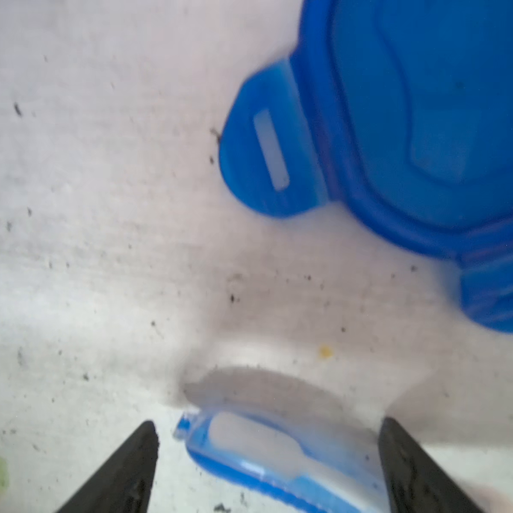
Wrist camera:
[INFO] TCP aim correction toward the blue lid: 0.053 m right; 0.086 m up
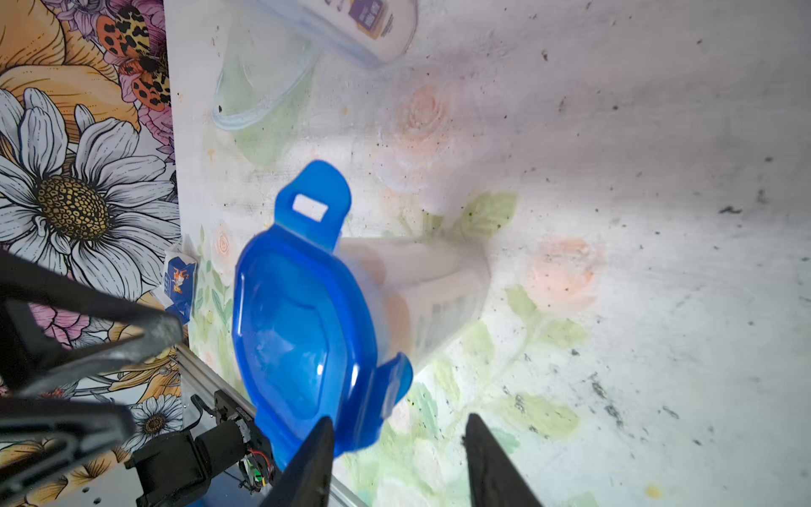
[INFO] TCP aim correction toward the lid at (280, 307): 0.049 m left; 0.022 m up
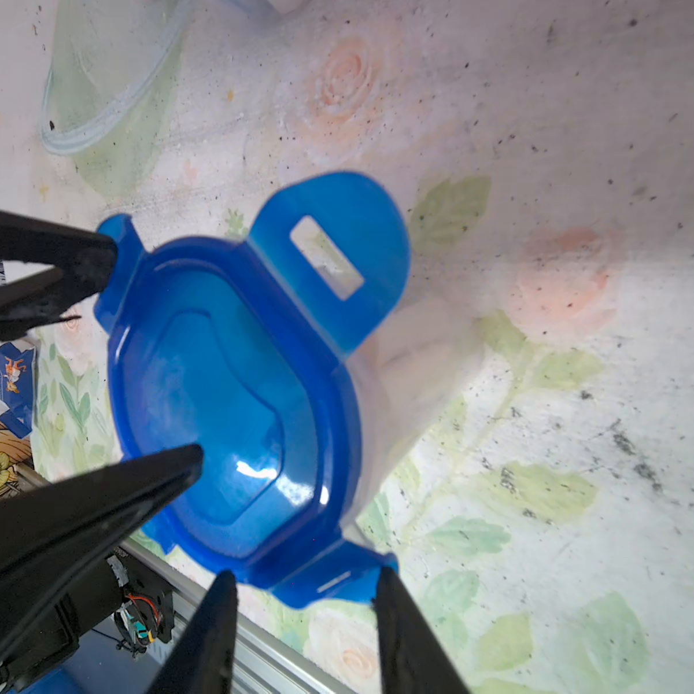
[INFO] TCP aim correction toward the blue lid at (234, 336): 0.019 m left; 0.048 m up
